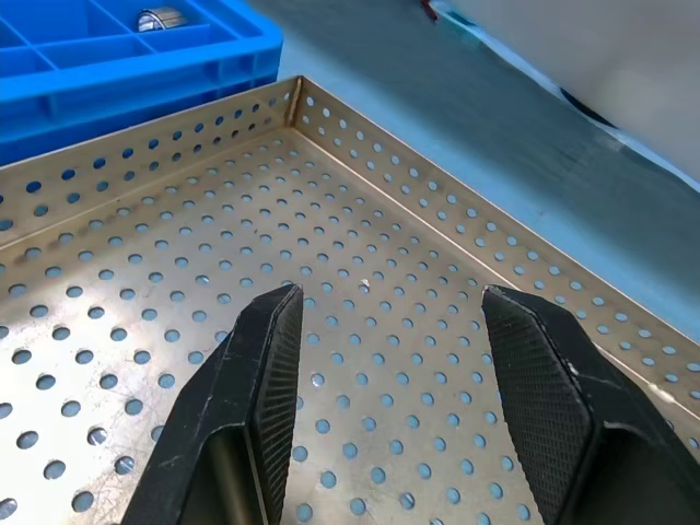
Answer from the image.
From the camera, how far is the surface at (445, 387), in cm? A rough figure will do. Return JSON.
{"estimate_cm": 21}

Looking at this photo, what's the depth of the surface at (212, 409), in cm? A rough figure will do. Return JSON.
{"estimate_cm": 6}

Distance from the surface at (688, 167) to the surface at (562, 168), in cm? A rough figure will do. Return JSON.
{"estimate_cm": 18}

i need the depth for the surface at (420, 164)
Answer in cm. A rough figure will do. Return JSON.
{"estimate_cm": 27}

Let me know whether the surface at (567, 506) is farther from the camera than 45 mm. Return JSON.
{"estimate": true}

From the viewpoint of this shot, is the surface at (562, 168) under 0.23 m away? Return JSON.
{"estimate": false}

